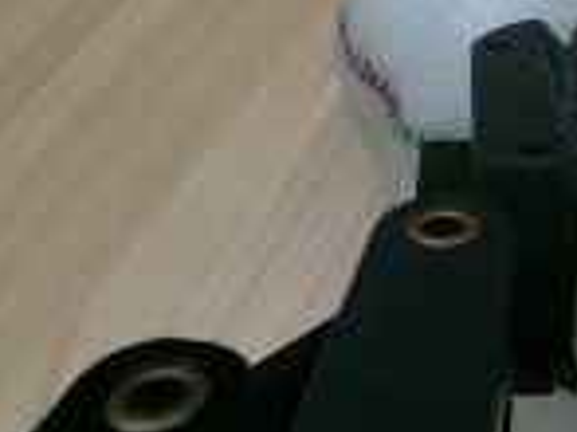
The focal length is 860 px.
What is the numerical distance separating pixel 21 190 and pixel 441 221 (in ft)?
0.55

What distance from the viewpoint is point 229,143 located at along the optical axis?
0.698 ft

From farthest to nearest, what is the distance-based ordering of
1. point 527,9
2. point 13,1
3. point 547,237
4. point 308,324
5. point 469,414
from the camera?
point 13,1 → point 308,324 → point 527,9 → point 547,237 → point 469,414

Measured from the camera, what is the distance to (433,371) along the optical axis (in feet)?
0.20

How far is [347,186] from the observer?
0.647ft

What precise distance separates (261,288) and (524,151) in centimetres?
11.5

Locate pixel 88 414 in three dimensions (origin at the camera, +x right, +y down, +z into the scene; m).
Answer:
(-0.013, 0.014, 0.067)

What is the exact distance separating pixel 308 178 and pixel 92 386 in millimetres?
135

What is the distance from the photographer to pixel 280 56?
219 mm

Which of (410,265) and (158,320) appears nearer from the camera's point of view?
(410,265)

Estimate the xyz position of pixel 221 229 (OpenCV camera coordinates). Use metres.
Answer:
(-0.014, 0.003, 0.203)

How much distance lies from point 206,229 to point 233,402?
0.14 metres

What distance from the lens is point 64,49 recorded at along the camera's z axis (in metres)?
0.24

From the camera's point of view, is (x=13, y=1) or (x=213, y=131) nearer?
(x=213, y=131)

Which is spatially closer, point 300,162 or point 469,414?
point 469,414

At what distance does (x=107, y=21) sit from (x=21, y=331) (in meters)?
0.08

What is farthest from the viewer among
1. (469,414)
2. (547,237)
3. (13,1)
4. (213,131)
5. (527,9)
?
(13,1)

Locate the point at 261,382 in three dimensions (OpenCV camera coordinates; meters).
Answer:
(-0.002, 0.013, 0.071)

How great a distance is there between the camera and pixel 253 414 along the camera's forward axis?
0.219 ft

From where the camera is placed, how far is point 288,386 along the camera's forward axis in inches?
2.92

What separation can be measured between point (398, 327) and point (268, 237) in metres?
0.13

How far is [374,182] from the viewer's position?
0.640 feet

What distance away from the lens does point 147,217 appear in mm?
211
